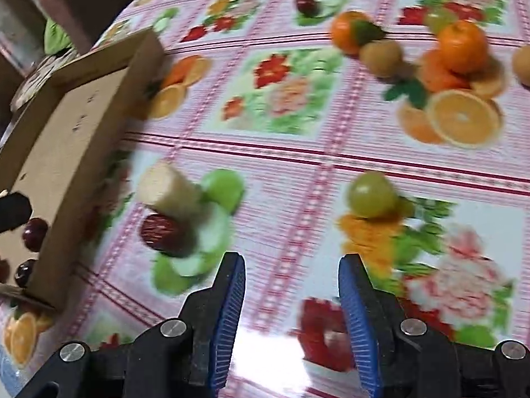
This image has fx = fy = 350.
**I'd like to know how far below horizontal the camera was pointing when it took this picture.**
50°

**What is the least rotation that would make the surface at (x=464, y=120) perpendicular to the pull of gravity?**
1°

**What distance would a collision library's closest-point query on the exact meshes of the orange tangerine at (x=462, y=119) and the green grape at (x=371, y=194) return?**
0.05 meters

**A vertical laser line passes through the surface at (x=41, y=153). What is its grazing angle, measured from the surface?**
88°

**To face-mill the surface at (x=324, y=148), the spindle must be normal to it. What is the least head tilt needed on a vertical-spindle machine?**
0°

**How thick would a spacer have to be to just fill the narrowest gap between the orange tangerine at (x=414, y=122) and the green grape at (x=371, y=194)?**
0.04 meters

